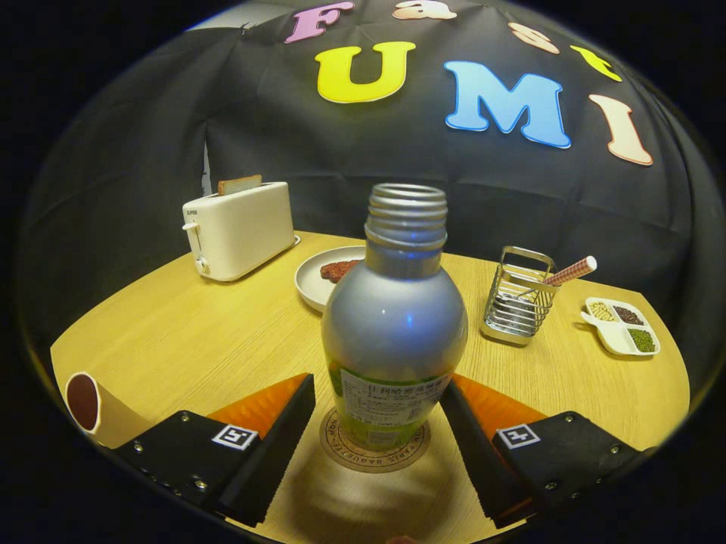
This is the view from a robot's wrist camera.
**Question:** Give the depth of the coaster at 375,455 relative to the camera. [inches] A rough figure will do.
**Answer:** 5 inches

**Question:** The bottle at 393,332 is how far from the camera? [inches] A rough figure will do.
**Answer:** 3 inches

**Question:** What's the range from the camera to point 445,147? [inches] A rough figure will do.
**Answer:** 19 inches

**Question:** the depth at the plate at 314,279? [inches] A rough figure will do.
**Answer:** 15 inches

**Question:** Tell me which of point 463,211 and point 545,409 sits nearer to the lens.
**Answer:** point 545,409

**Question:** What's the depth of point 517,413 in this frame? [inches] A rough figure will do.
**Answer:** 3 inches

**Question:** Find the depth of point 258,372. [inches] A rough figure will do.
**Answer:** 8 inches

